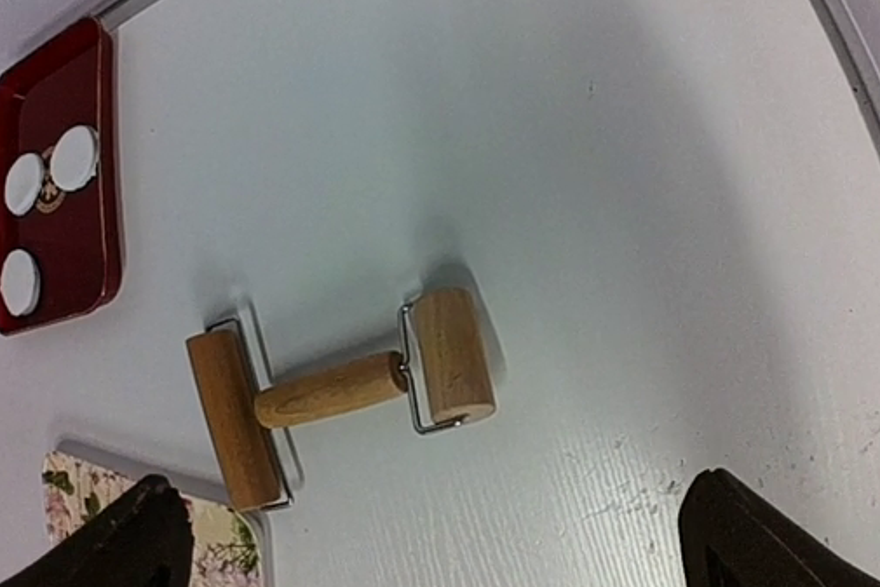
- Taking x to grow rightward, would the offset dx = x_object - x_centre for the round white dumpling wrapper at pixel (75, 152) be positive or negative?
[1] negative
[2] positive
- [1]
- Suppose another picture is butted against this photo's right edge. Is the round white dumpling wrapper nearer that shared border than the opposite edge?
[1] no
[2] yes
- [1]
